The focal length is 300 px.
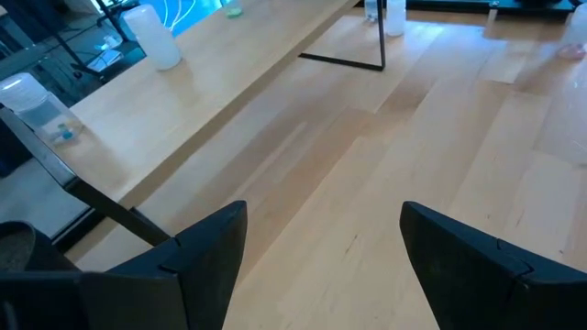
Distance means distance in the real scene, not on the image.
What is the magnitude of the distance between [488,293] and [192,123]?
0.243 meters

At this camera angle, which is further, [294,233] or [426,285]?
[294,233]

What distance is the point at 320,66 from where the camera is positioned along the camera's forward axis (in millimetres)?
545

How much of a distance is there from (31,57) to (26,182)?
1018 mm

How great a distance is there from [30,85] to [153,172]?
14.6 centimetres

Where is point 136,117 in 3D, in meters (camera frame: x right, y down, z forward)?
(-0.155, -0.048, 0.286)

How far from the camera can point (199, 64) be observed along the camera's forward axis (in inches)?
12.97

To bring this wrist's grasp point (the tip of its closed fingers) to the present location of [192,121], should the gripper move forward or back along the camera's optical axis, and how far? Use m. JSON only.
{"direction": "forward", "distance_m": 0.150}

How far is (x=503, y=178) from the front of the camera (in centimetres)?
31.4

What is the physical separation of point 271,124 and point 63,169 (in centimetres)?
30.1

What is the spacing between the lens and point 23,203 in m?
1.873

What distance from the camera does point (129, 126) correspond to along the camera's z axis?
0.278m

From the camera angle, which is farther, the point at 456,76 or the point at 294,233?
the point at 456,76

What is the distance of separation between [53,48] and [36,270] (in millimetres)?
3155

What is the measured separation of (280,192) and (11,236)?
28.7 centimetres

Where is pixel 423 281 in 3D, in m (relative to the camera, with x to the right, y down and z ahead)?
(0.039, 0.035, 0.090)

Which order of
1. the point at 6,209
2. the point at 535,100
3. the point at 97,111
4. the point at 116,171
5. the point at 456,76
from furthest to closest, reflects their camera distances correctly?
1. the point at 6,209
2. the point at 456,76
3. the point at 535,100
4. the point at 97,111
5. the point at 116,171

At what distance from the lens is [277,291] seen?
0.293 metres

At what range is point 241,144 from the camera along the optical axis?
17.80 inches

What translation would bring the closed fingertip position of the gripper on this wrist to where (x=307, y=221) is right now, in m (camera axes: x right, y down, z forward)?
(0.003, 0.042, 0.228)

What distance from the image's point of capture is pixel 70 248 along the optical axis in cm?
39.4

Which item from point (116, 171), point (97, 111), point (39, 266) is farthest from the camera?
point (97, 111)

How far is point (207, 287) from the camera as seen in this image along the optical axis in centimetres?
7.3

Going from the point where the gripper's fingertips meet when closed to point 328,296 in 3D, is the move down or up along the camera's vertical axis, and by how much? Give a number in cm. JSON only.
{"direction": "down", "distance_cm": 10.2}

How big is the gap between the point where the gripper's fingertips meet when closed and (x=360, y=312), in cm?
19.5

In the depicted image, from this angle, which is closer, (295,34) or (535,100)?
(295,34)

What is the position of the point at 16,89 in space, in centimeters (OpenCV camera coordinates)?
(-24.0, -6.8, 25.3)
